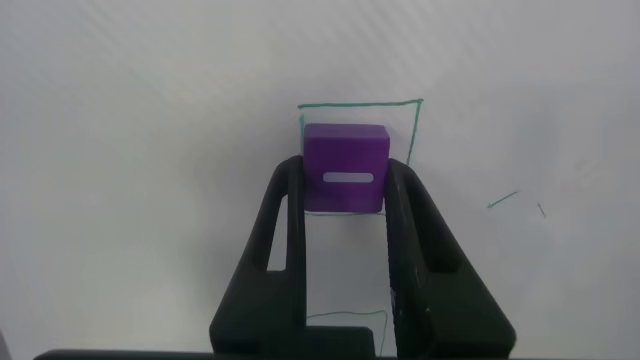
Input: Point (166, 96) vs point (108, 224), which is nearer the lens?
Output: Point (166, 96)
Input: Find a green square. Give the pixel, then the depth in mm.
Output: (410, 126), 126 mm
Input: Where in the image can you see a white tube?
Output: The camera can't see the white tube from here.
